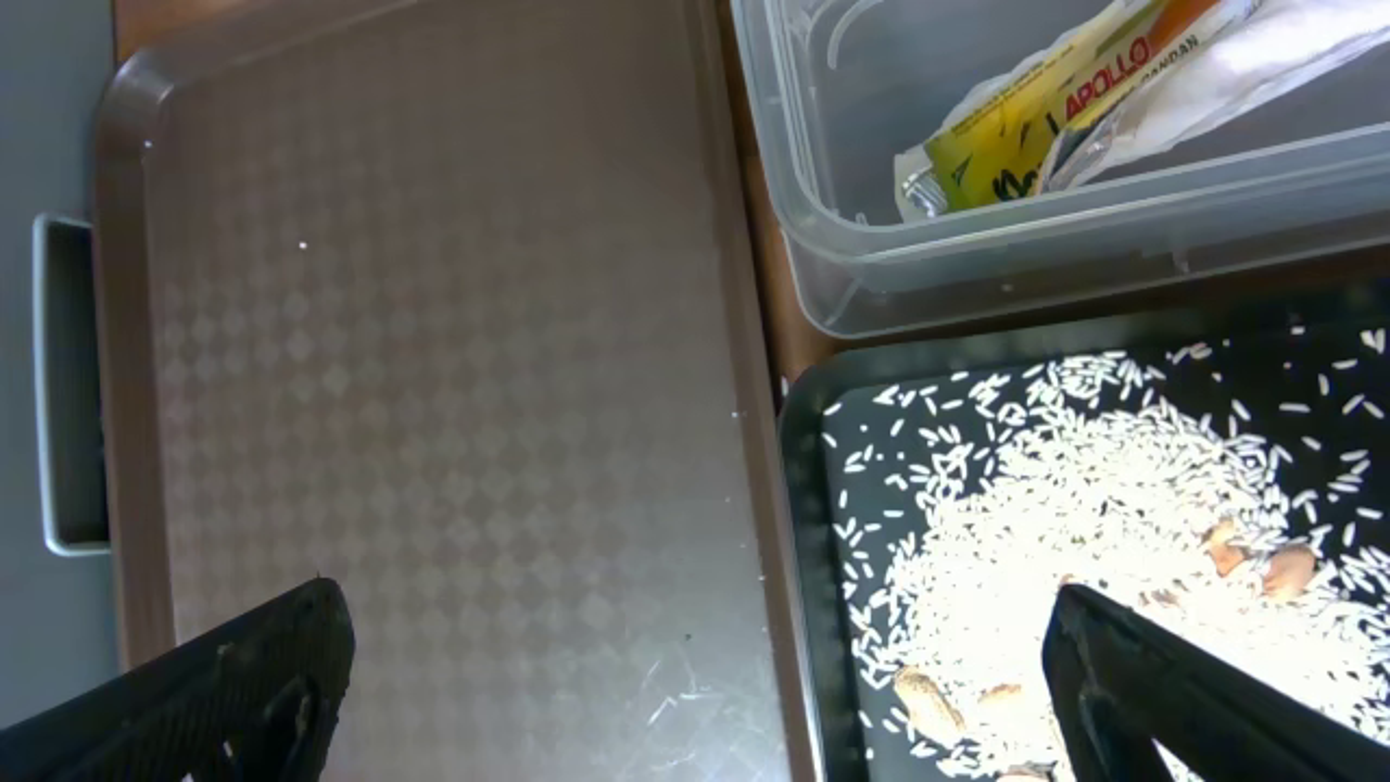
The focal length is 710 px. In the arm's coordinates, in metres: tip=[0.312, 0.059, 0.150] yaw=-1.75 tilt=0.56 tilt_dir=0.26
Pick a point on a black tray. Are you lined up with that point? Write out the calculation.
Black tray: pixel (1338, 311)
Spot straight below the gripper: (805, 522)
Gap right in the picture ≈ 0.159 m
Gap up in the picture ≈ 0.067 m
Picture right, in the arm's axes = (cos(yaw), sin(yaw)) = (cos(-1.75), sin(-1.75)) = (-0.178, -0.984)
Picture up, in the arm's axes = (-sin(yaw), cos(yaw)) = (0.984, -0.178)
Move = gap right × picture right + gap up × picture up = 0.159 × (-0.178, -0.984) + 0.067 × (0.984, -0.178) = (0.038, -0.168) m
Target = tip + move = (0.312, 0.059) + (0.038, -0.168) = (0.350, -0.109) m
Length of the move = √(0.038² + (-0.168)²) = 0.172 m
Lined up (within 0.02 m)? 0.172 ≥ 0.02, so no
